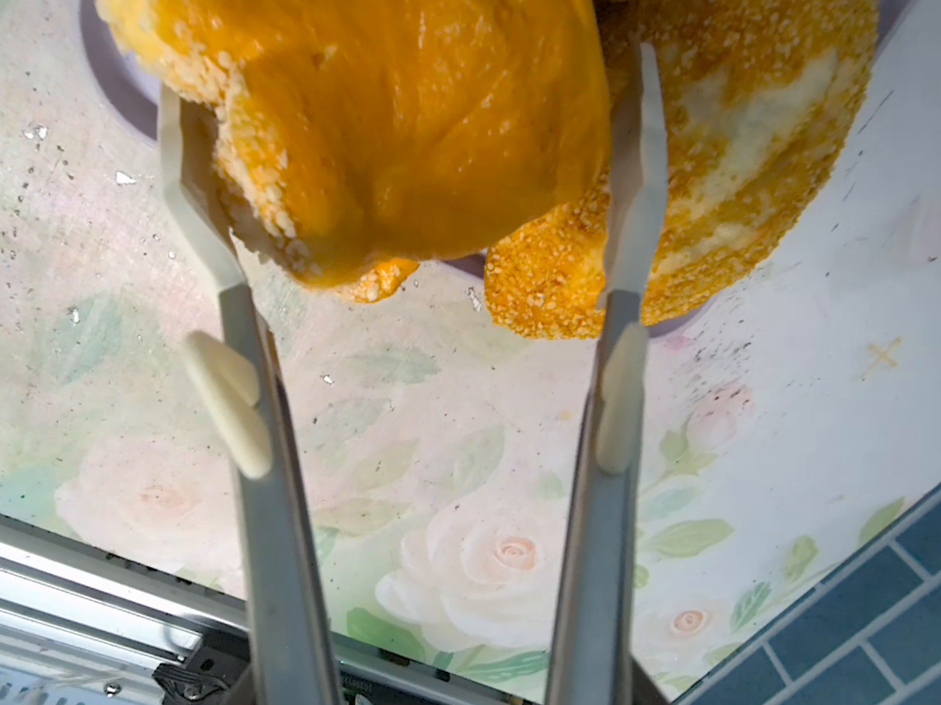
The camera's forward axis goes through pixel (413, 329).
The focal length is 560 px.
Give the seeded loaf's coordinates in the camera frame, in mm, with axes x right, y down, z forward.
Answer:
94, -67, 171
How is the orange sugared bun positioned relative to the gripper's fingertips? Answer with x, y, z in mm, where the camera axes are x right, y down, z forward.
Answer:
-9, -107, 16
